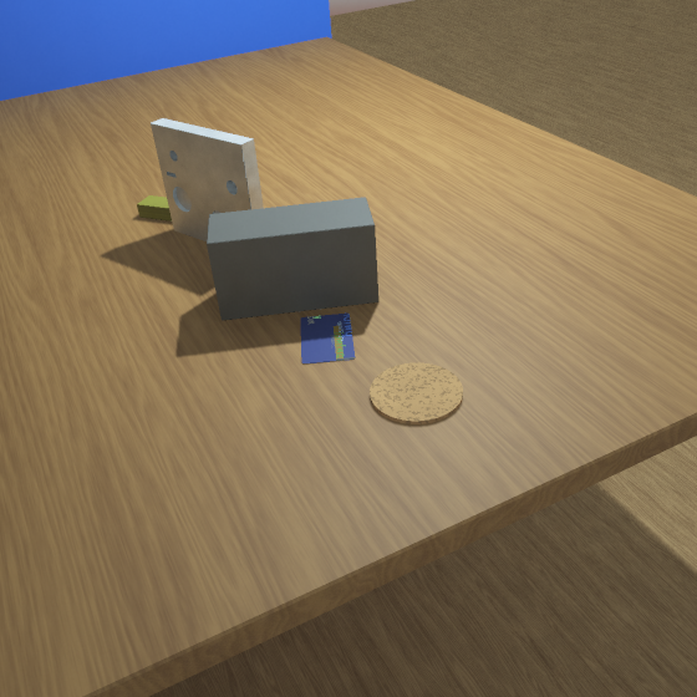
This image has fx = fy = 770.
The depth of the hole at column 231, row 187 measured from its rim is 1.2 centimeters.
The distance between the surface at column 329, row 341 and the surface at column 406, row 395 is 12.4 centimeters.
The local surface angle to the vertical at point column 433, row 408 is 90°.
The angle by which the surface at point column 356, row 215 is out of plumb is 90°.
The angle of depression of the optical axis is 35°.
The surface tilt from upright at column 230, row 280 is 0°.
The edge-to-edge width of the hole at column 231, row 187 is 1.8 centimeters.
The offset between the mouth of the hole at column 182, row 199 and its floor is 0.6 centimeters.
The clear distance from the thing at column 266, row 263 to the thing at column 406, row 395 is 12.4 centimeters.
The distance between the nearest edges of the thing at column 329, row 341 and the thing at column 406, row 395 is 4.0 centimeters.
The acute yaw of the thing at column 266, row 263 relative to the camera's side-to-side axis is 6°.
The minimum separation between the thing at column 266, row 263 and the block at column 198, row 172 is 6.0 centimeters.
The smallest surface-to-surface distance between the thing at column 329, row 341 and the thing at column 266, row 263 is 1.3 centimeters.
